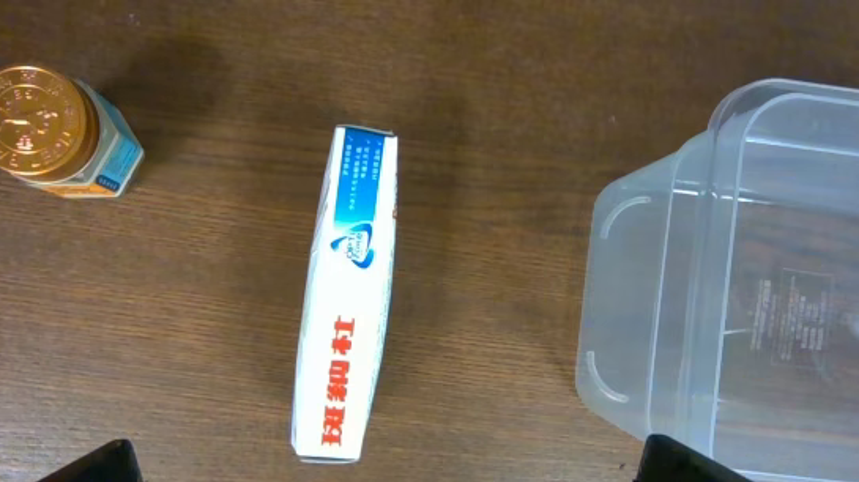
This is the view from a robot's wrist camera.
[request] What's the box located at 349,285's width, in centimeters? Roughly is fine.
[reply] Somewhere near 3 centimeters.
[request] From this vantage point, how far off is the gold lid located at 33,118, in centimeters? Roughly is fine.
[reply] I'd say 17 centimeters.
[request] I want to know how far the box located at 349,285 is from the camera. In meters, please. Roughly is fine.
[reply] 0.19 meters, roughly.
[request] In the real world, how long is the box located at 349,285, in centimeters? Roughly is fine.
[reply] 12 centimeters, roughly.
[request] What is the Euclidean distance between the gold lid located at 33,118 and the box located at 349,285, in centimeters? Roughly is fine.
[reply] Roughly 12 centimeters.
